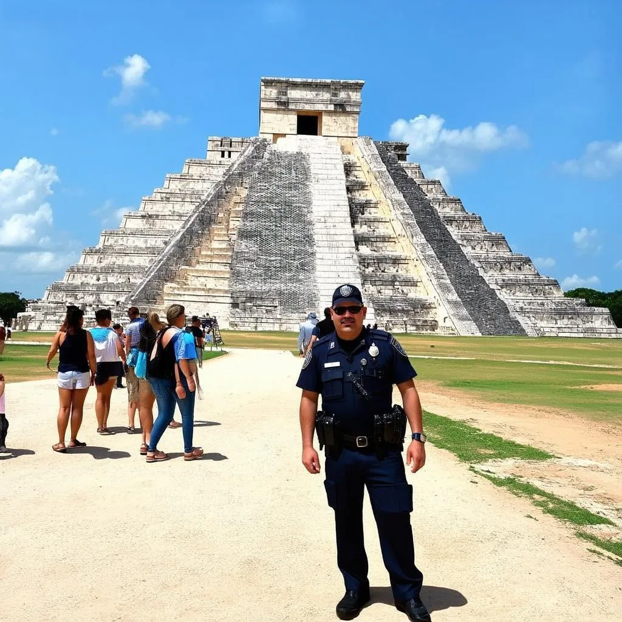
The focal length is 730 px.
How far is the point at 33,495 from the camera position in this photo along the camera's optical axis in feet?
17.7

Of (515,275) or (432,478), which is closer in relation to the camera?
(432,478)

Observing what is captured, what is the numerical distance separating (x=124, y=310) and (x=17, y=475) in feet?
70.4

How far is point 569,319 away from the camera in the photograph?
32500 millimetres

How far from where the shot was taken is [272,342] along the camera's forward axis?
77.6 feet

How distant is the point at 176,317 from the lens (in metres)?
6.78

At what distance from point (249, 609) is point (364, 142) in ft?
135

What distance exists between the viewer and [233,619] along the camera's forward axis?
130 inches

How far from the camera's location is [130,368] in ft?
27.5

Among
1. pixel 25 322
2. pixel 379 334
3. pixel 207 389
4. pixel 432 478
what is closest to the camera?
pixel 379 334

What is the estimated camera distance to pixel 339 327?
3.68 metres

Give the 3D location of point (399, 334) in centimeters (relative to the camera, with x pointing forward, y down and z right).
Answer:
(2870, 91, 346)

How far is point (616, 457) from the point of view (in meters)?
7.02

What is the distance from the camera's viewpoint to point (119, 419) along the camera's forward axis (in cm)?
927

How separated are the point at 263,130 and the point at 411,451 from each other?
41.9m

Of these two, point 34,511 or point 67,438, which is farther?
point 67,438

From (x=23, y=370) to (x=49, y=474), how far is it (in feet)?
31.1

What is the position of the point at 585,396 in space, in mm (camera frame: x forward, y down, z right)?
(11844, 1378, 4437)

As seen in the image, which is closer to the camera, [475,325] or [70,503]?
[70,503]

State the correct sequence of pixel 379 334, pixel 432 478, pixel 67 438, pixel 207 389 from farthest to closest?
1. pixel 207 389
2. pixel 67 438
3. pixel 432 478
4. pixel 379 334

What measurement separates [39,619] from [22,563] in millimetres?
784

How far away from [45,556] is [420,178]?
39.8 meters

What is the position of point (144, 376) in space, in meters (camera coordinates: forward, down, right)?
(7.10, 0.63, -1.61)
